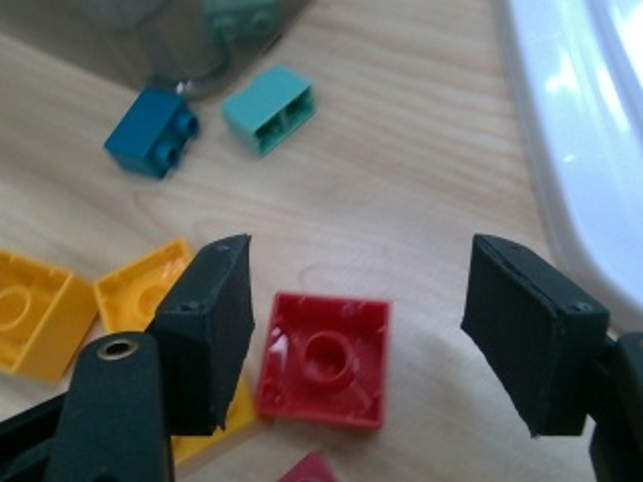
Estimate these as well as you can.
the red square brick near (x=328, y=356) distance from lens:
125 mm.
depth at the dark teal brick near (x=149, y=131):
165 mm.
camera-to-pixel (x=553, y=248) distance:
139 mm.
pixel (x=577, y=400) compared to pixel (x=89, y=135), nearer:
Pixel (x=577, y=400).
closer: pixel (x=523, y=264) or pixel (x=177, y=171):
Pixel (x=523, y=264).
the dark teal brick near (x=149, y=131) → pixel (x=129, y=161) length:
14 mm.
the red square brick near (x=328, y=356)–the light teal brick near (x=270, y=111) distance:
92 mm.
